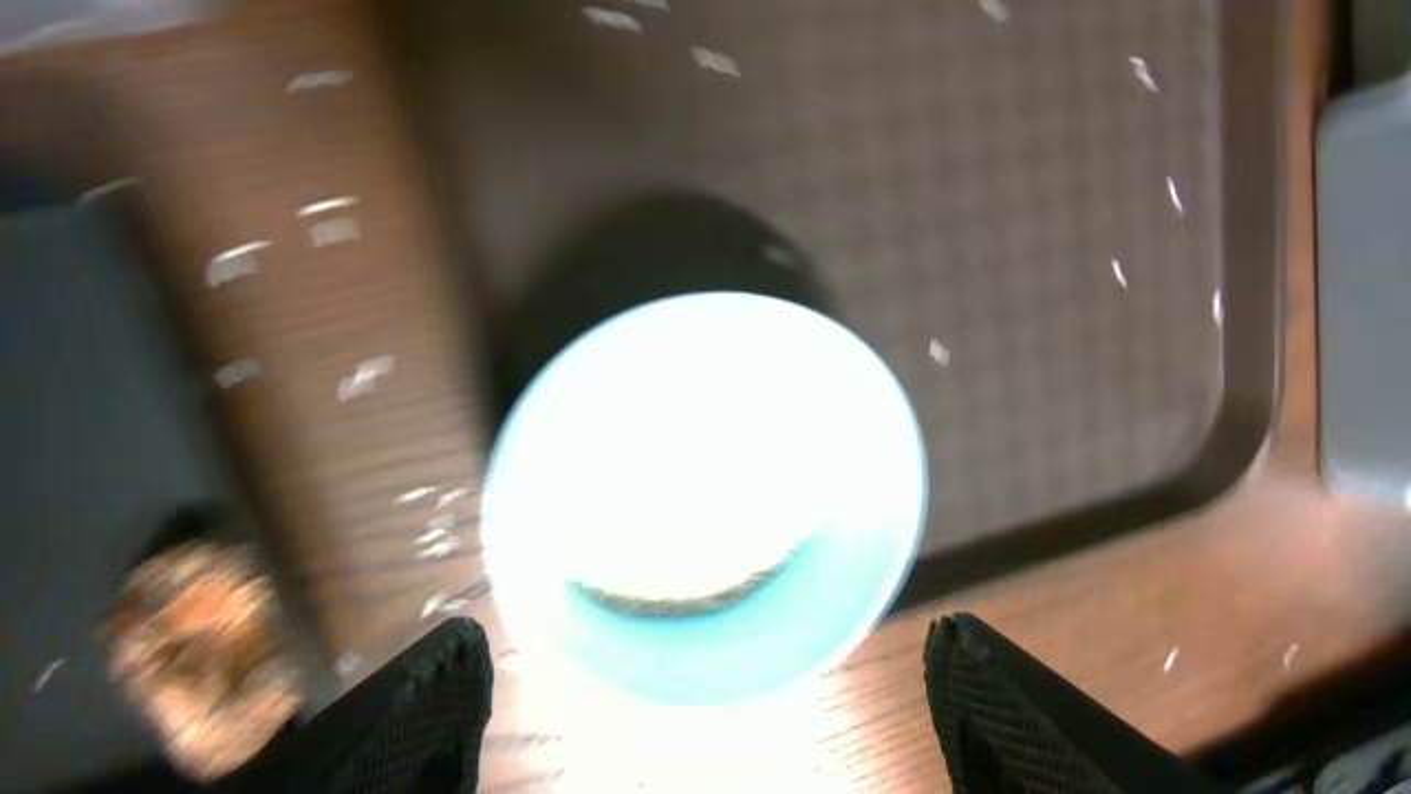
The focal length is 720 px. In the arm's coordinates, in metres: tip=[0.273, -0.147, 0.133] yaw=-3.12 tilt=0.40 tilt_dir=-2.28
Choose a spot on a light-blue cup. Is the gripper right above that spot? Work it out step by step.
Light-blue cup: pixel (717, 395)
Spot straight below the gripper: (591, 436)
Offset right in the image: about 0.039 m
Offset up in the image: about 0.012 m
Image right, in the arm's axes = (cos(yaw), sin(yaw)) = (cos(-3.12), sin(-3.12)) = (-1.000, -0.022)
Image up, in the arm's axes = (-sin(yaw), cos(yaw)) = (0.022, -1.000)
Move = offset right * image right + offset up * image up = 0.039 * (-1.000, -0.022) + 0.012 * (0.022, -1.000) = (-0.039, -0.013) m
New position = tip + move = (0.273, -0.147) + (-0.039, -0.013) = (0.234, -0.160) m
Distance to move = sqrt((-0.039)^2 + (-0.013)^2) = 0.041 m
Lined up (within 0.02 m)? 0.041 >= 0.02, so no
